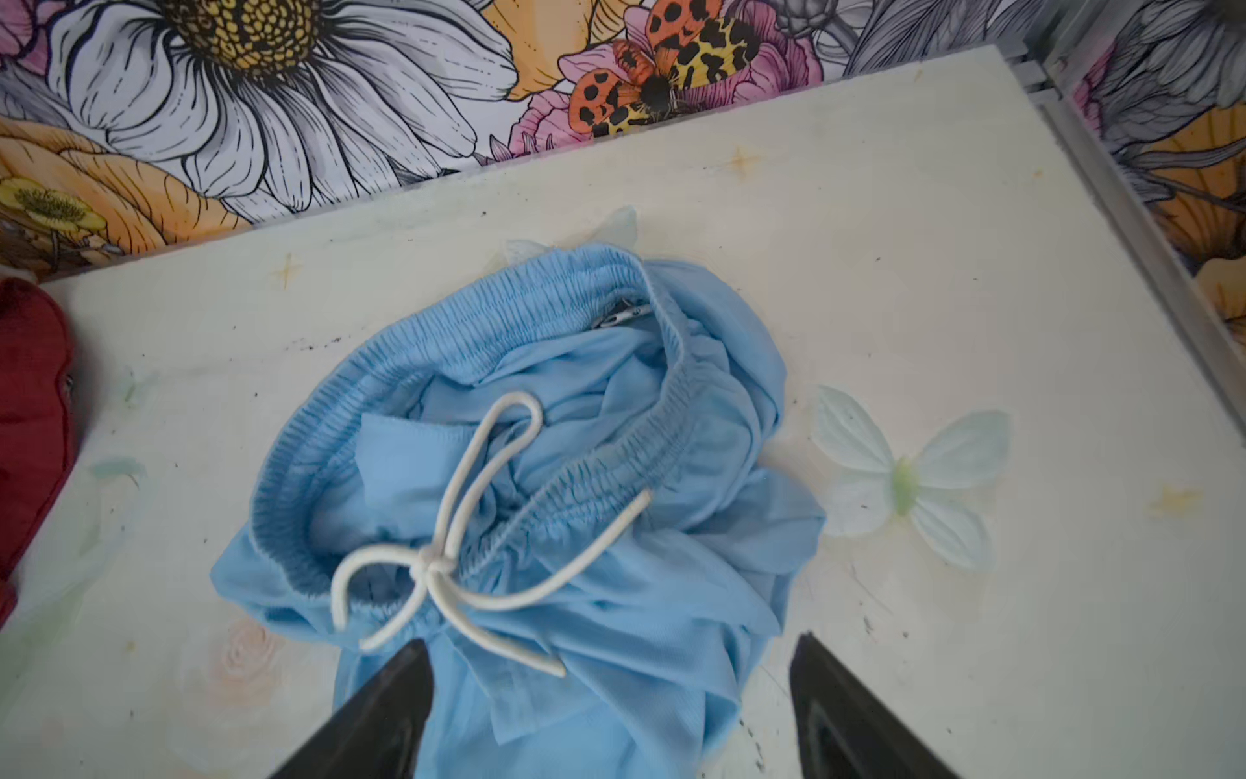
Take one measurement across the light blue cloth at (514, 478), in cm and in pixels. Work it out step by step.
True span ≈ 26.1 cm
Opposite edges: (365, 344), (743, 685)
Apparent span = √((743 - 365)² + (685 - 344)²) = 509 px
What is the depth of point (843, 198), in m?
0.305
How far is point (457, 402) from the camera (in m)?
0.263
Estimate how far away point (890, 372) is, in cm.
26.2
